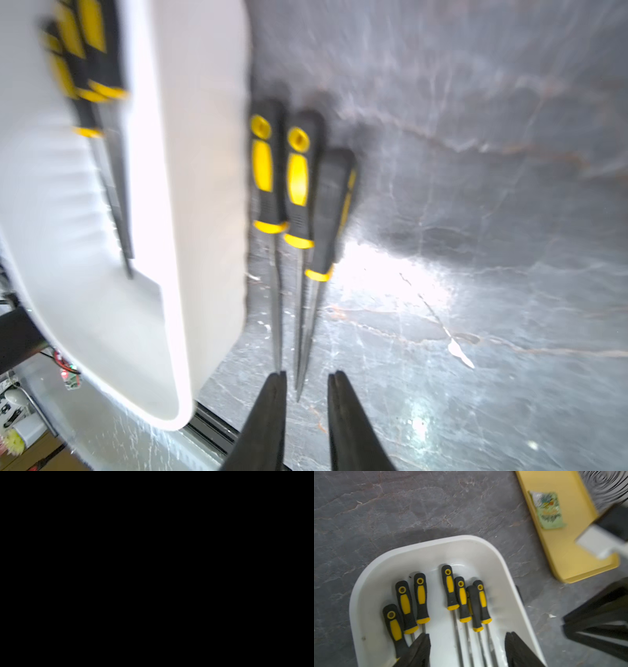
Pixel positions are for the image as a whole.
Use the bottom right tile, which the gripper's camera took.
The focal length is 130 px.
<question>How much distance separates the camera from the single handle at (450, 587)?</question>
<answer>about 18.7 centimetres</answer>
<question>From the camera, how far is the spot at pixel (455, 487)?</question>
<answer>about 25.5 centimetres</answer>
<question>Is the separation between the spot at pixel (359, 559) and the camera under 9 centimetres? Answer yes or no.</question>
<answer>no</answer>
<question>Tell me the distance from the viewpoint to the spot at pixel (409, 596).</question>
<answer>about 16.6 centimetres</answer>
<question>How far is the spot at pixel (537, 566) from me, looking through this camera?</question>
<answer>about 28.4 centimetres</answer>
<question>how far the single handle at (450, 587) from the spot at pixel (428, 548)</question>
<answer>about 6.5 centimetres</answer>
